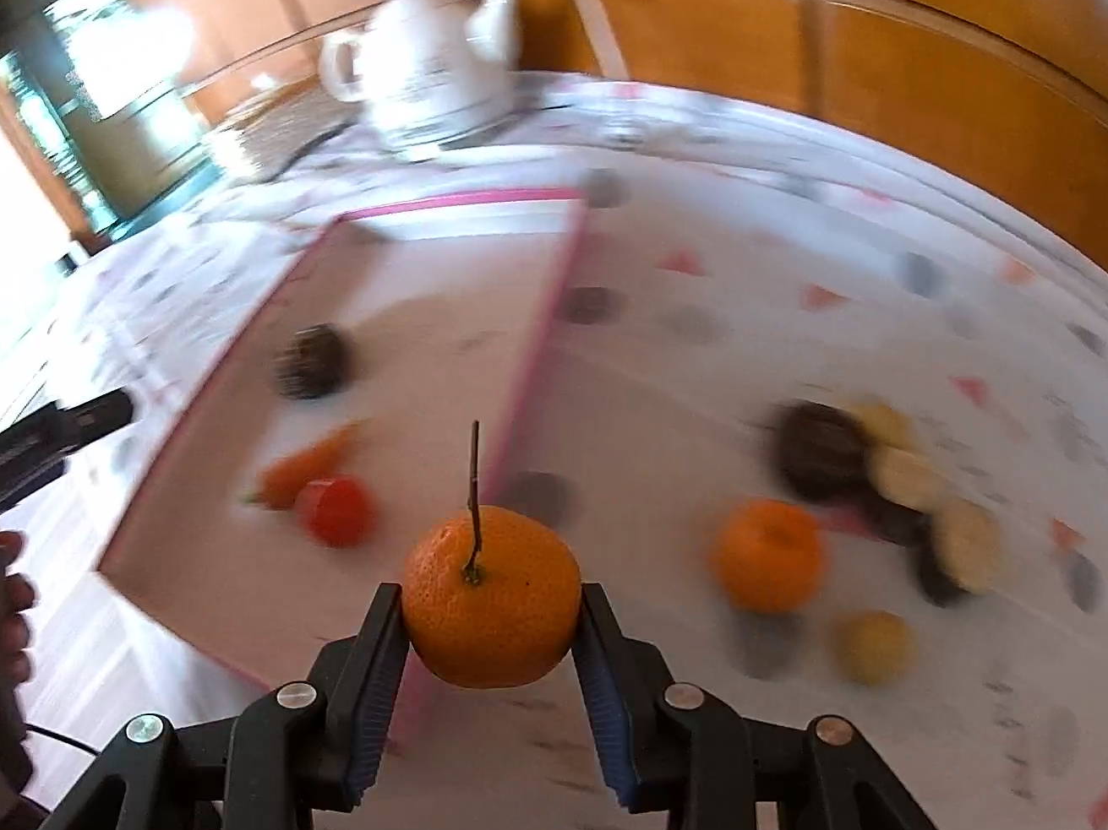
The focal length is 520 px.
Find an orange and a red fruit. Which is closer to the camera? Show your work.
Orange: at (497, 633), depth ≈ 9.7 cm
Red fruit: at (337, 511), depth ≈ 20.0 cm
Depths: 9.7 < 20.0
Closer to the camera: orange
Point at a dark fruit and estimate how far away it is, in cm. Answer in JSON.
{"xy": [313, 366], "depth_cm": 25.4}
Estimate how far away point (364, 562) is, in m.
0.205
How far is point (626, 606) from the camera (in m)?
0.175
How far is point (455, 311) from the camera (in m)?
0.281
